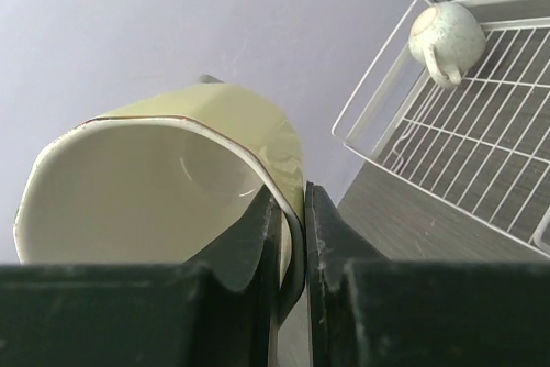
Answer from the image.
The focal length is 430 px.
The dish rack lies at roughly 0.502 m from the camera.
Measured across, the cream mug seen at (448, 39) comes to 0.103 m.
